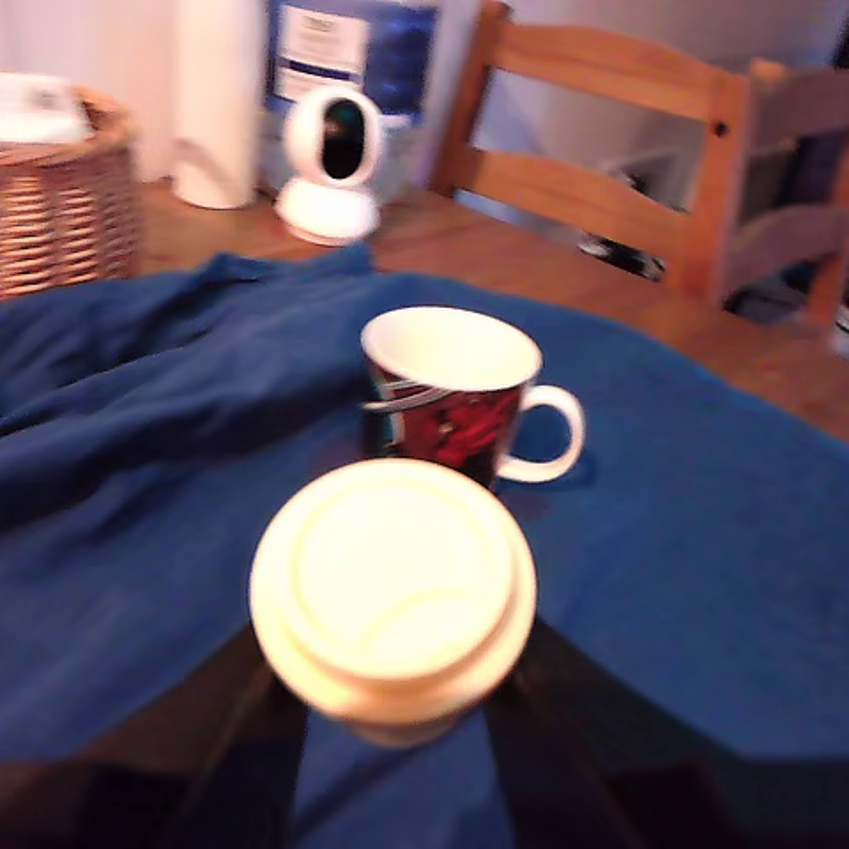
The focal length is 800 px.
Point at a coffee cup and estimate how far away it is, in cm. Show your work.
Location: (395, 570)
Endpoints: (294, 495), (490, 690)
Size in the image = sqrt((490 - 294)^2 + (690 - 495)^2) = 276 px
Physical size: about 3.4 cm
Depth = focal length * physical size / size in the image = 800 * 3.4 / 276 = 9.9 cm
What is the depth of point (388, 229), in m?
0.72
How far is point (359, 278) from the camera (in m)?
0.49
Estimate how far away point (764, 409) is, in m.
0.44
